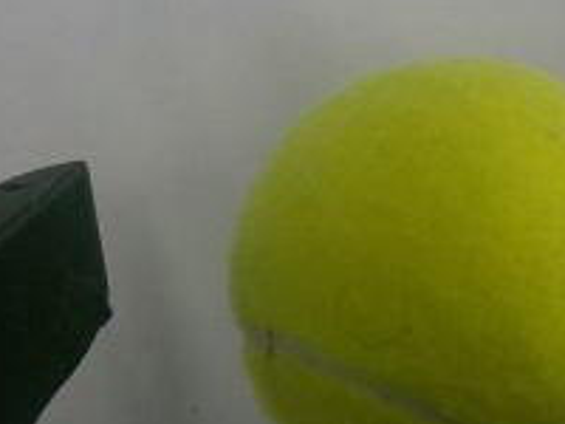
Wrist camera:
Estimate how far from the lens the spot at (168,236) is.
The spot at (168,236) appears at a camera distance of 137 millimeters.
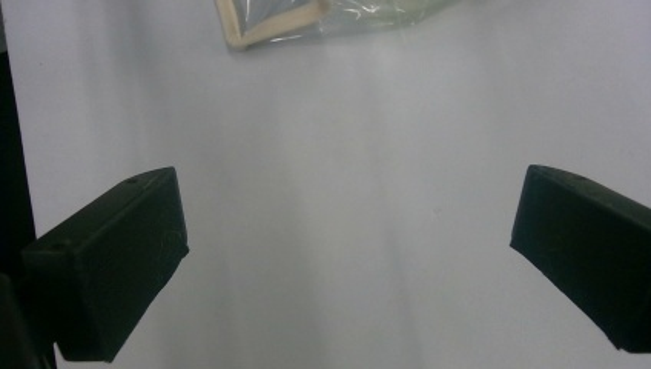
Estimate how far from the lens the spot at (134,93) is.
The spot at (134,93) appears at a camera distance of 219 millimeters.
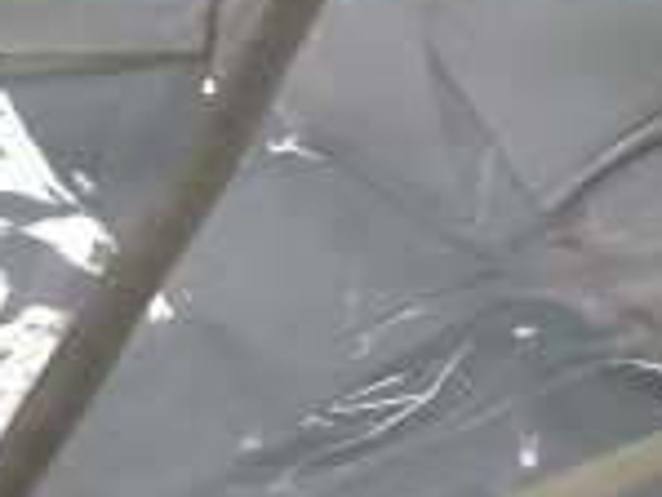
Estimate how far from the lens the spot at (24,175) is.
The spot at (24,175) appears at a camera distance of 284 millimeters.
